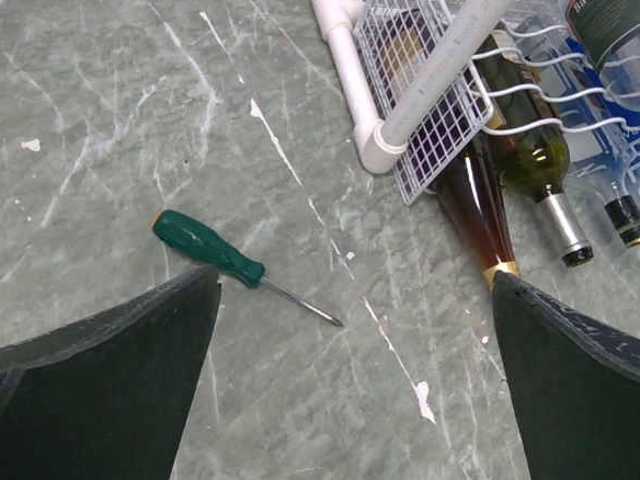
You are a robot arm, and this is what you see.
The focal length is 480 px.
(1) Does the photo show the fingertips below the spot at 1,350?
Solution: No
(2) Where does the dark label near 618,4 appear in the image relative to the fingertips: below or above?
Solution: Above
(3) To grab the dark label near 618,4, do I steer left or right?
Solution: Right
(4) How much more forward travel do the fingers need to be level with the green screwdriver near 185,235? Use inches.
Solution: 5.0 in
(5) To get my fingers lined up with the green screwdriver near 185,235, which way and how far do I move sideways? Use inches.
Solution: Left: 5.2 in
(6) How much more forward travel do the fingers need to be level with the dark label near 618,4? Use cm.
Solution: 34.8 cm
